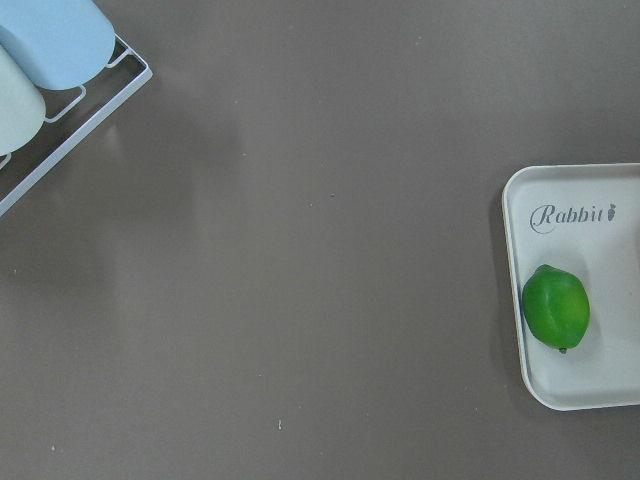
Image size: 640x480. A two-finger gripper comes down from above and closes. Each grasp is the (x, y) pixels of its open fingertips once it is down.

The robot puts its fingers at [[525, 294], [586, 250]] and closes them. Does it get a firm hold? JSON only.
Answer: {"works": false, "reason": "finger_hits_object"}

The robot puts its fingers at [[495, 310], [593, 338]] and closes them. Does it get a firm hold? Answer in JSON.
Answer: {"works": true}

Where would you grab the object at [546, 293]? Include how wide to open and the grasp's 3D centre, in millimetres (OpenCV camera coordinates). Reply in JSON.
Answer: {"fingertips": [[532, 260], [562, 358]], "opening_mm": 87, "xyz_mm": [197, 58, 405]}

